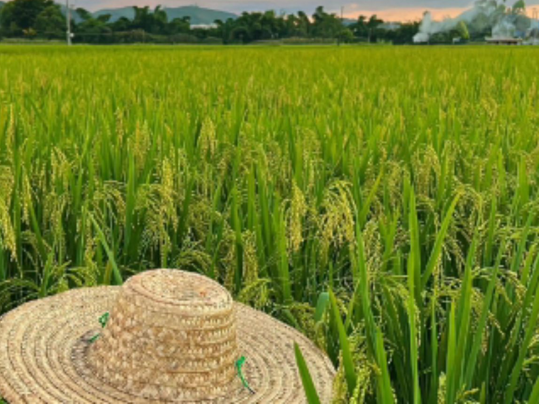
How far off is the hat crown from whoever took this picture (inches)? Approximately 38.2 inches.
what depth is the hat brim at
[inches] Maybe 38.2 inches.
Depth of pixel (174, 318) from the viewer (inches)? Roughly 38.2 inches from the viewpoint.
What distance separates the straw hat from the camera (inches)? The depth is 38.2 inches.
Judging from the image, how far is the straw hat near (148, 348) from the hat crown near (169, 337) (inches)? Straight line: 1.1 inches.
How far apart, point to point, are the hat brim near (66, 376) and pixel (197, 328) (inches)? Roughly 6.5 inches in a straight line.
Pixel (149, 259) closer than 100 inches to the lens? yes
